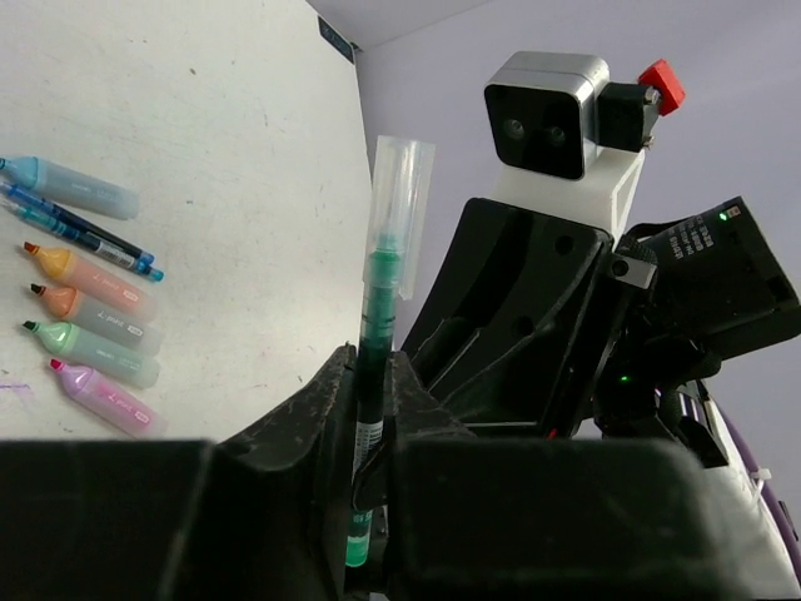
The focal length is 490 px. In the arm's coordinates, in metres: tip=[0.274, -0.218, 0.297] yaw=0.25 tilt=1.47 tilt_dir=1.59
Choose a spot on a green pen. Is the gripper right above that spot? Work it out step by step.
Green pen: at (374, 319)
Going straight down, the gripper lands: left of the picture
Error right in the picture ~ -0.017 m (measured in the arm's xy plane; from this camera angle, the point appears right of the landing spot)
Error up in the picture ~ 0.005 m
Picture right, in the arm's axes = (cos(yaw), sin(yaw)) = (cos(0.25), sin(0.25)) = (0.969, 0.247)
Picture up, in the arm's axes = (-sin(yaw), cos(yaw)) = (-0.247, 0.969)
Move = error right * picture right + error up * picture up = -0.017 * (0.969, 0.247) + 0.005 * (-0.247, 0.969) = (-0.018, 0.001) m
Target = tip + move = (0.274, -0.218) + (-0.018, 0.001) = (0.256, -0.217) m
Length of the move = sqrt((-0.018)**2 + 0.001**2) = 0.018 m
Lined up (within 0.02 m)? 0.018 < 0.02, so yes
